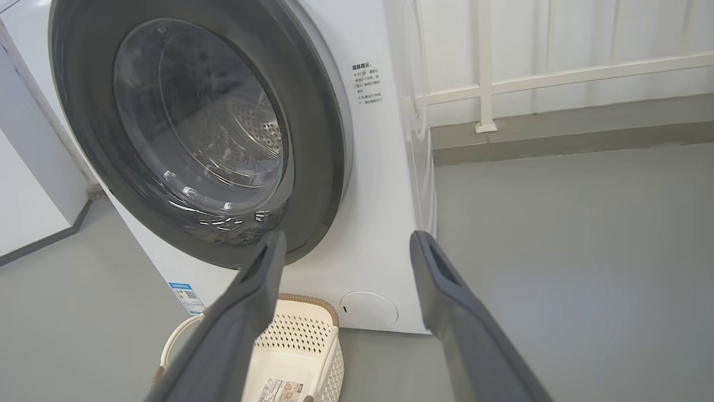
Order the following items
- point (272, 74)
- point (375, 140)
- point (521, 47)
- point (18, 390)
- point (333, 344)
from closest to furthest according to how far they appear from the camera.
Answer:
point (272, 74), point (375, 140), point (333, 344), point (18, 390), point (521, 47)

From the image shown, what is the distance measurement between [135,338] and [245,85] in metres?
0.711

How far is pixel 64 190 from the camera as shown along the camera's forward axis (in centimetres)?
146.2

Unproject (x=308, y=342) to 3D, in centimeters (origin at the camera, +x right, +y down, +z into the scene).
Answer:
(-9.1, 26.5, 59.4)

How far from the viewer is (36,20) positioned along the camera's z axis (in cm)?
39.9

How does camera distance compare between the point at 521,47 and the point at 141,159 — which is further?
the point at 521,47

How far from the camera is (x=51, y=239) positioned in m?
1.409

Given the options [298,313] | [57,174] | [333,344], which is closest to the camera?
[333,344]

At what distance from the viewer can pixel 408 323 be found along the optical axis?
0.569m

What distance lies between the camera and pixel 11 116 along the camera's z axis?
4.104ft

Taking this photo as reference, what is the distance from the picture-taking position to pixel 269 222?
467 millimetres

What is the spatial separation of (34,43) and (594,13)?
1.381 metres

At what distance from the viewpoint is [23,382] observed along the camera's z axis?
26.93 inches

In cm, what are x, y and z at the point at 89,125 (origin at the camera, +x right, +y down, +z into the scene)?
(-42.6, -12.1, 46.2)

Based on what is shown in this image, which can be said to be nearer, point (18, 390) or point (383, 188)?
point (383, 188)

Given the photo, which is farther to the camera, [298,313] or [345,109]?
[298,313]

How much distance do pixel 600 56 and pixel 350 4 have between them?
42.93 inches

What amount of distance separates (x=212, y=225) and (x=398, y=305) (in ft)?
1.133

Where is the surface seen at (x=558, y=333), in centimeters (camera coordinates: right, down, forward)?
(34.4, 22.6, 55.8)

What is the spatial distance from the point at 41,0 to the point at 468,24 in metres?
1.077

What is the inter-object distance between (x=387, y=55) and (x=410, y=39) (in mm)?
179

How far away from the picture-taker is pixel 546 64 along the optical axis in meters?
1.060

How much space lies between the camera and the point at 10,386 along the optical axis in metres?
0.677
